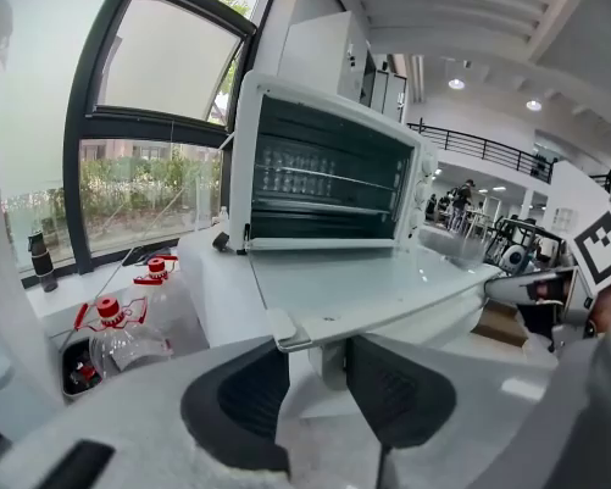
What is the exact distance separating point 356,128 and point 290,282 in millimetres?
289

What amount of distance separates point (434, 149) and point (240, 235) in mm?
450

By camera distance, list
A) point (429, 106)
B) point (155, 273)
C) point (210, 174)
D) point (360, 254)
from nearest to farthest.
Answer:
point (360, 254) < point (155, 273) < point (210, 174) < point (429, 106)

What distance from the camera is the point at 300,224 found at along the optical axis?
35.0cm

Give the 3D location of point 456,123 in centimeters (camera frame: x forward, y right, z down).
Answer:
(438.0, 502.1, -411.8)

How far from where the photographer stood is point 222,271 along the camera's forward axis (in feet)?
0.806

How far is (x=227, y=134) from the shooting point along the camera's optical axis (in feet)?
3.458

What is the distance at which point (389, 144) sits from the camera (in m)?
0.338

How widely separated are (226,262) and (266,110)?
9.60 inches

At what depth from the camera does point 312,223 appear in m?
0.363

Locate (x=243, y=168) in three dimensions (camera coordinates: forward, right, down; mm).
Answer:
(236, -86, -103)

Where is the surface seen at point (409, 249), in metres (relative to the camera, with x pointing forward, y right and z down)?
(0.422, 0.261, 0.012)

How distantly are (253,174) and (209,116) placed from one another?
4.305ft

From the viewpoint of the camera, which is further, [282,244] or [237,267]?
[282,244]

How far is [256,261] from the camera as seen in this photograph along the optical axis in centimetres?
28.1

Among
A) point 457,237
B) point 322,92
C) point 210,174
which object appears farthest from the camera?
point 457,237

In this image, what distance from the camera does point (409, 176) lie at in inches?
13.74

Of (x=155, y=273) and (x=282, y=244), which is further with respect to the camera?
(x=155, y=273)

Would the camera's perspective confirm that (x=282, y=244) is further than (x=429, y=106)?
No

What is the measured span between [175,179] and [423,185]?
4.185ft

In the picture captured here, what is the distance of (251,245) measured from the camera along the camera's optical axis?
0.273 meters

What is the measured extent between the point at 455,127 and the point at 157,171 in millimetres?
7728

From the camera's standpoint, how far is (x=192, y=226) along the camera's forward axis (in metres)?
1.211
